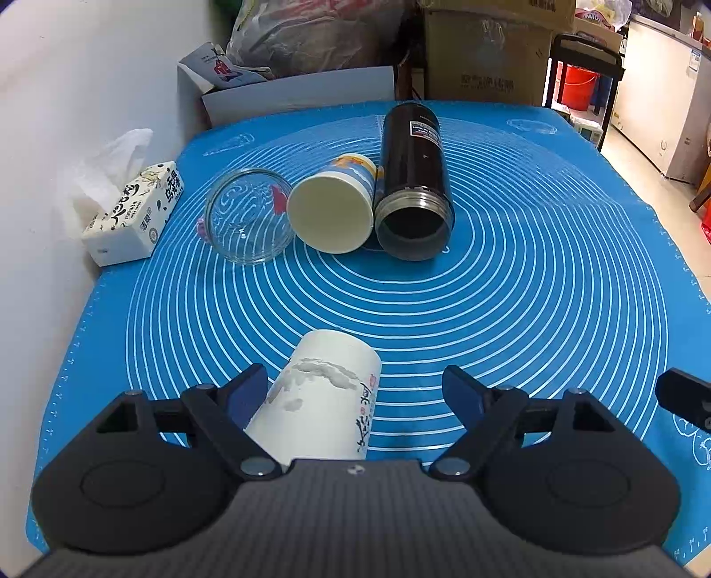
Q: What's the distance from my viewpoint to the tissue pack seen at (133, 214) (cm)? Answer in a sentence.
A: The range from the camera to the tissue pack seen at (133, 214) is 28.8 centimeters.
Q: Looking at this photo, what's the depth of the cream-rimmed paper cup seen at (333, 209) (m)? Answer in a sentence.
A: The cream-rimmed paper cup seen at (333, 209) appears at a camera distance of 0.255 meters.
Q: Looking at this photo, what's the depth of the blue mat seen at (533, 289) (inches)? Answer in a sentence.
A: Along the camera's viewing axis, the blue mat seen at (533, 289) is 9.6 inches out.
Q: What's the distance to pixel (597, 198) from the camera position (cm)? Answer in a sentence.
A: From the viewpoint of this photo, pixel (597, 198) is 31.2 centimeters away.
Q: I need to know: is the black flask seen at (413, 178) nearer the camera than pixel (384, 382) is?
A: no
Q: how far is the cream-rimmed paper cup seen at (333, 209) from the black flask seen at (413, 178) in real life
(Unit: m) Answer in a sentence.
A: Measured in 3D, the distance from the black flask seen at (413, 178) to the cream-rimmed paper cup seen at (333, 209) is 0.067 meters.
